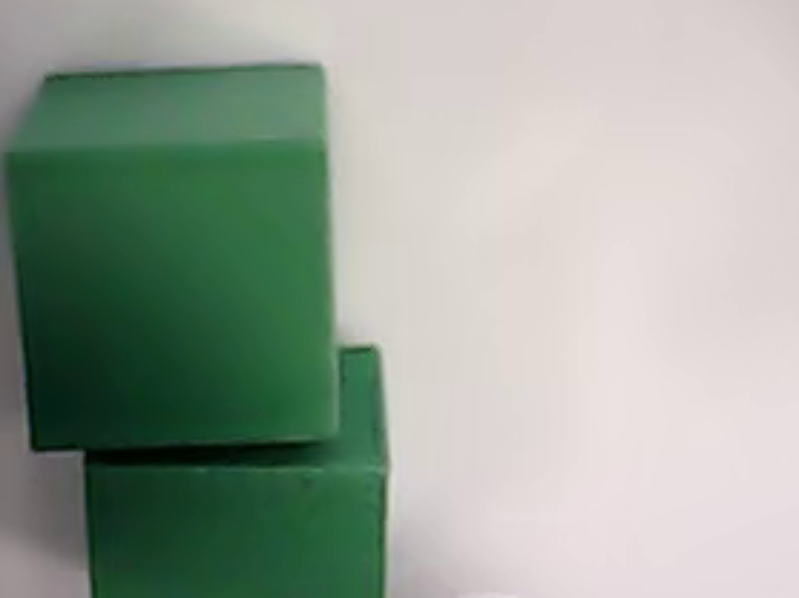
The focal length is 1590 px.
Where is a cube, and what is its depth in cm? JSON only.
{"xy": [242, 567], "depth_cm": 10.8}
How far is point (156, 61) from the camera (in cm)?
11.0
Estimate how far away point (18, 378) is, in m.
0.120
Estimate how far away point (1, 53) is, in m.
0.110
